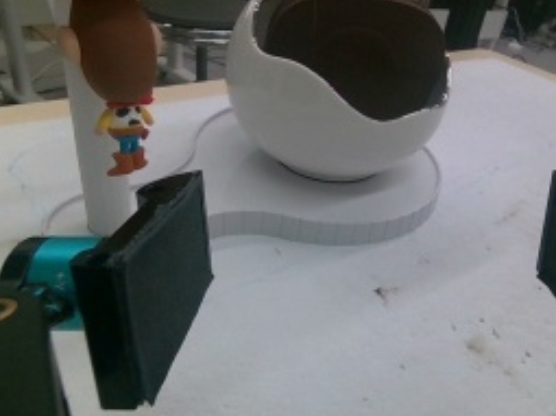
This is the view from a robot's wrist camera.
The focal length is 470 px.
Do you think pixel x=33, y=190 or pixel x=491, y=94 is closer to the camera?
pixel x=33, y=190
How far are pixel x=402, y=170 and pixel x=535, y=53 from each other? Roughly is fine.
395 cm
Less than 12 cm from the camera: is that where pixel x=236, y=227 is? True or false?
false
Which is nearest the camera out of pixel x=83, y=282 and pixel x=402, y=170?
pixel x=83, y=282
